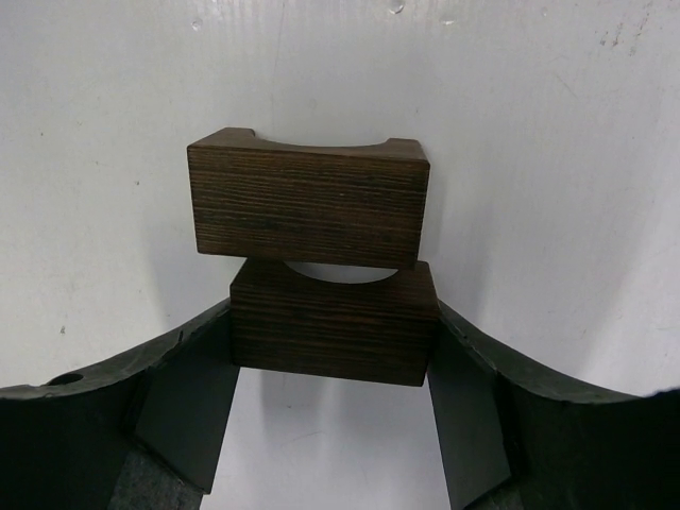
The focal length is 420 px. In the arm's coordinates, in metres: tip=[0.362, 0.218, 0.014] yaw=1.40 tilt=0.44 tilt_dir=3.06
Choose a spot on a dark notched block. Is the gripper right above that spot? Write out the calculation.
Dark notched block: at (330, 324)
Where the gripper would land: (333, 304)
Gap right in the image ≈ 0.001 m
Gap up in the image ≈ 0.009 m, ignoring height (the point only appears below the landing spot because of the viewpoint)
Image right, in the arm's axes = (cos(yaw), sin(yaw)) = (cos(1.40), sin(1.40)) = (0.170, 0.985)
Image up, in the arm's axes = (-sin(yaw), cos(yaw)) = (-0.985, 0.170)
Move = gap right × image right + gap up × image up = 0.001 × (0.170, 0.985) + 0.009 × (-0.985, 0.170) = (-0.009, 0.003) m
Goal = tip + move = (0.362, 0.218) + (-0.009, 0.003) = (0.353, 0.221) m
Distance to move = √((-0.009)² + 0.003²) = 0.009 m
Lined up (within 0.02 m)? 0.009 < 0.02, so yes
